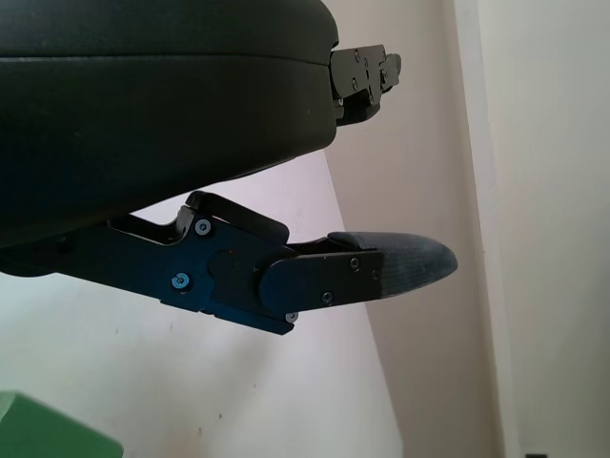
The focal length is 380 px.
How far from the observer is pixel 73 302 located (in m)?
0.164

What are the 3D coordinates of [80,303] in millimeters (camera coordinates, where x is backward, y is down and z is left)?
(-167, 35, 101)

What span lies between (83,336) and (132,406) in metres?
0.046

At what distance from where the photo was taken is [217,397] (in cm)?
23.9

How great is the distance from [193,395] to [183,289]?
0.170 metres

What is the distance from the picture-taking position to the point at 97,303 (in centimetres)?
17.5

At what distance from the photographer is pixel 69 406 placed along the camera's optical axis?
0.155m

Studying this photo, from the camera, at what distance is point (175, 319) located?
21.8 centimetres

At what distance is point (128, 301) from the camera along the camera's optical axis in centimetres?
19.0

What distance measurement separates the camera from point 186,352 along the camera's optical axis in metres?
0.220

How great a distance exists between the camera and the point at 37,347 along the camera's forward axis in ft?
0.485

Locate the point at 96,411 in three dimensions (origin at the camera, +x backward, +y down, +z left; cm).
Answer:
(-16.5, 8.3, 9.2)

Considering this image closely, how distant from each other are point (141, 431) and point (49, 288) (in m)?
0.086

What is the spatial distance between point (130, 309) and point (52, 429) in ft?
0.292

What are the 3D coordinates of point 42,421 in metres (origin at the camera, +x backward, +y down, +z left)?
(-0.103, 0.054, 0.073)

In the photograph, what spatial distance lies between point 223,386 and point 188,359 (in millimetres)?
40

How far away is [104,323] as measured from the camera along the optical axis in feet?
0.577
